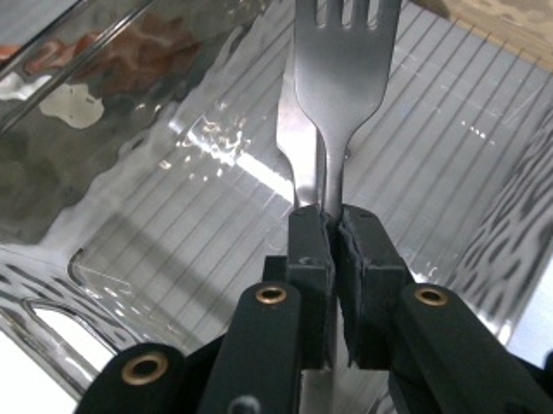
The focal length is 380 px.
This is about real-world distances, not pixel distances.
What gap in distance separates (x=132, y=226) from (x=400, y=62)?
0.553 feet

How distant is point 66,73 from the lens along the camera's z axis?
0.14m

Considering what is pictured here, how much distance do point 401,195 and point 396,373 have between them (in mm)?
125

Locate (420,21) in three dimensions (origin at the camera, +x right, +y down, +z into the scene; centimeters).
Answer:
(8.5, -11.0, 21.8)

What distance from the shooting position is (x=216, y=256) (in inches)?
7.01

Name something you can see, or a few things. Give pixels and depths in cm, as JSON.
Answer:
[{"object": "fork", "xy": [341, 78], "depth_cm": 8.2}]

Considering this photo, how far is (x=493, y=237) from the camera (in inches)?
5.66

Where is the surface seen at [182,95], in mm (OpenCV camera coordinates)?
(-47, -56, 189)

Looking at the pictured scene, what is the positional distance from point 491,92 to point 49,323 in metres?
0.23

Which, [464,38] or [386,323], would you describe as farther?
[464,38]

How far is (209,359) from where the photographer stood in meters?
0.06

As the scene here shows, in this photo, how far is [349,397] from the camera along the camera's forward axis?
5.92 inches

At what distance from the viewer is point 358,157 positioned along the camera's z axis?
7.50 inches

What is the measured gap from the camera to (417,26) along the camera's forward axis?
0.22m

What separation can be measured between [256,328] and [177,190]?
0.460ft

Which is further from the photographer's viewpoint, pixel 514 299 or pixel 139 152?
pixel 139 152

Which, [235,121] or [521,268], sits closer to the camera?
[521,268]

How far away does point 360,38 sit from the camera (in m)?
0.08
